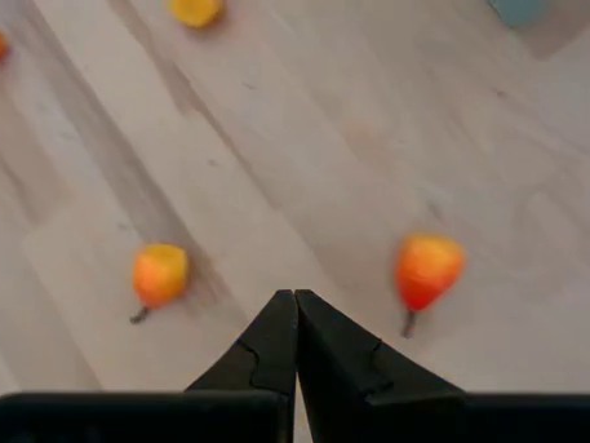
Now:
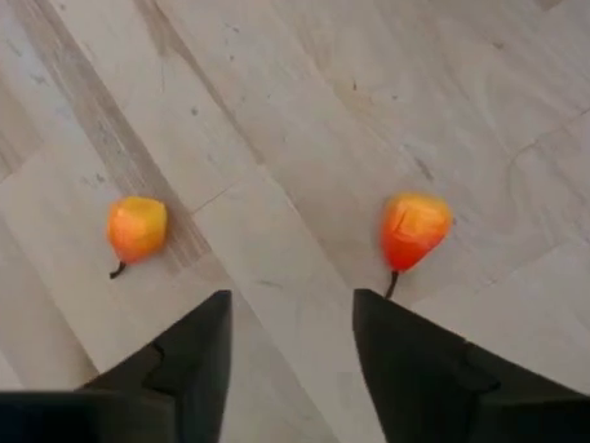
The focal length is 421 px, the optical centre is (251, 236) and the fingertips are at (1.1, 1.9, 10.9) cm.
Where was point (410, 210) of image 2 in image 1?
[424, 251]
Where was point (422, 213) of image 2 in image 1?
[436, 255]
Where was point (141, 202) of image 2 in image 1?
[163, 250]
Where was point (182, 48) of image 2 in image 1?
[201, 105]
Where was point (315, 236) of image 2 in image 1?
[332, 279]
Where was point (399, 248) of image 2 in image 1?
[415, 289]
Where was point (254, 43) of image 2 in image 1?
[269, 99]
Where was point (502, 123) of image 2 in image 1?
[507, 164]
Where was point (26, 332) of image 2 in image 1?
[50, 377]
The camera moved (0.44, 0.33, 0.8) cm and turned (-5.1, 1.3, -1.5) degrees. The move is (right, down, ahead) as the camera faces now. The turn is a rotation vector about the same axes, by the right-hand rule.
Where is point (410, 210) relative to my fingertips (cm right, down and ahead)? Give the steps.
Same point in image 1: (424, 251)
Lens distortion: small
Corrected for the turn = (424, 251) rotated by (5.1, -1.3, 1.5) degrees = (413, 218)
Disparity in y = 218 - 210 = 8 px, too small to triangulate
Depth: about 17.7 cm
Right of the camera = (x - centre x) * depth / focal length = (410 - 251) * 17.7 / 421 = 6.7 cm
Down from the camera = (y - centre y) * depth / focal length = (210 - 236) * 17.7 / 421 = -1.1 cm
From the fingertips = (right, down, depth) - fingertips = (6.7, -1.1, 17.7) - (1.1, 1.9, 10.9) = (5.6, -3.0, 6.8) cm
Would the fingertips close on that exact spot? no
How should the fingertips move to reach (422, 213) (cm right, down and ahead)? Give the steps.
Same point in image 1: (436, 255)
Lens distortion: small
Corrected for the turn = (436, 255) rotated by (5.1, -1.3, 1.5) degrees = (425, 222)
Disparity in y = 222 - 213 = 9 px, too small to triangulate
Depth: about 17.5 cm
Right of the camera = (x - centre x) * depth / focal length = (422 - 251) * 17.5 / 421 = 7.1 cm
Down from the camera = (y - centre y) * depth / focal length = (213 - 236) * 17.5 / 421 = -1.0 cm
From the fingertips = (right, down, depth) - fingertips = (7.1, -1.0, 17.5) - (1.1, 1.9, 10.9) = (6.0, -2.9, 6.6) cm
Would the fingertips close on that exact spot? no
